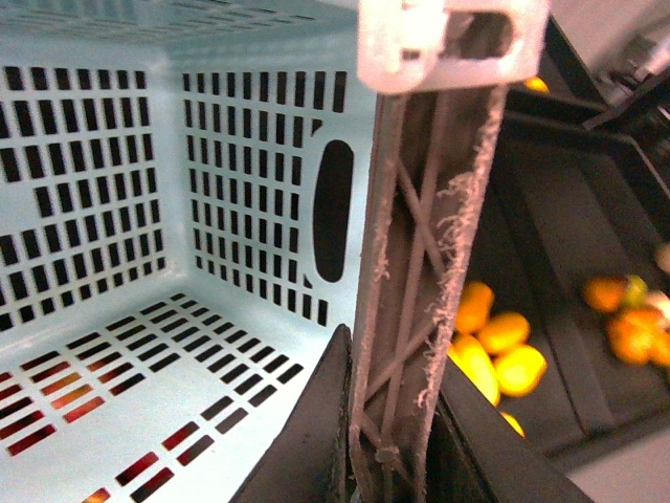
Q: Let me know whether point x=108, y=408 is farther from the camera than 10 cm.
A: Yes.
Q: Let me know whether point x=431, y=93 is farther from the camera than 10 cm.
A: No.
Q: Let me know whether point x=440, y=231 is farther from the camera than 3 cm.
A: Yes.
